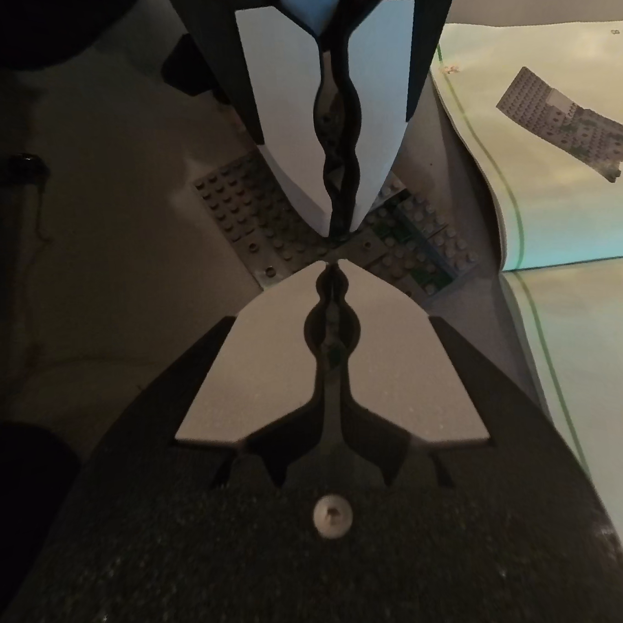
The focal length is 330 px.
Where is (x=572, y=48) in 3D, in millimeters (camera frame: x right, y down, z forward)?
(187, -189, 208)

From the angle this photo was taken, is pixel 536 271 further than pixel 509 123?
No

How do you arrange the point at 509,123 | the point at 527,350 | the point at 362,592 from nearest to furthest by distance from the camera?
the point at 362,592 → the point at 527,350 → the point at 509,123

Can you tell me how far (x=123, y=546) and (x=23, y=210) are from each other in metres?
0.20

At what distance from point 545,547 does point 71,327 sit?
0.619 ft

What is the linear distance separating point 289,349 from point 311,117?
91 mm

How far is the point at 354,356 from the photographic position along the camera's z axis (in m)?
0.08

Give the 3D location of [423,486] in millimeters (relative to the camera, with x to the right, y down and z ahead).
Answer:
(19, 30, 58)

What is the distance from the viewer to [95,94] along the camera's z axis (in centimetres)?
20.3

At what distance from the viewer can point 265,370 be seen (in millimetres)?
81

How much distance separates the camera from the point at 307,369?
0.08 metres

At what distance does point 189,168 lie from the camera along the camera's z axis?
0.19 m

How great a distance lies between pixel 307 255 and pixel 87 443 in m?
0.13

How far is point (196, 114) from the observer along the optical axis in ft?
0.65

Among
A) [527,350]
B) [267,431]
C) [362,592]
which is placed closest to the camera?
[362,592]

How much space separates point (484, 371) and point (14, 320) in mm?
202

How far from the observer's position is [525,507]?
54 millimetres

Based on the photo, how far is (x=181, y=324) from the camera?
0.536 ft

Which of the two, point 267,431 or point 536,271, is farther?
point 536,271

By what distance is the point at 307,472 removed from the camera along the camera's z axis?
0.14m

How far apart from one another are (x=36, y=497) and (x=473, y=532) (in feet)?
0.51

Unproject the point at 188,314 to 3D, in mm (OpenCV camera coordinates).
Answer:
(-59, 1, 165)
